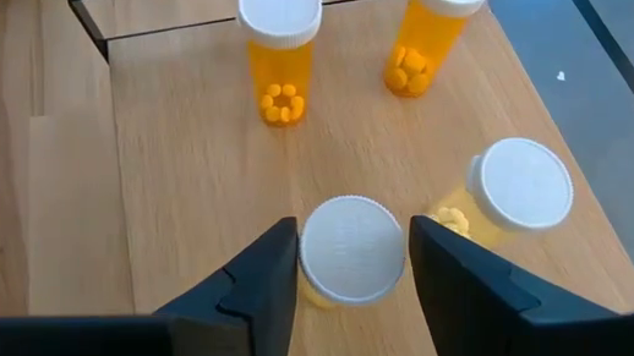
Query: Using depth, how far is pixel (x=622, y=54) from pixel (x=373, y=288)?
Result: 191.5cm
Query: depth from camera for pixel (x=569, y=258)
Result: 16.1cm
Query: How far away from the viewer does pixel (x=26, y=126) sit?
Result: 32.1cm
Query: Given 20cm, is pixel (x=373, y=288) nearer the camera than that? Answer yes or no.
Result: Yes
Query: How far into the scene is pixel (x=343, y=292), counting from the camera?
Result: 9.5cm
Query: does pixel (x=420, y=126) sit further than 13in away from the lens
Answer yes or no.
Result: No
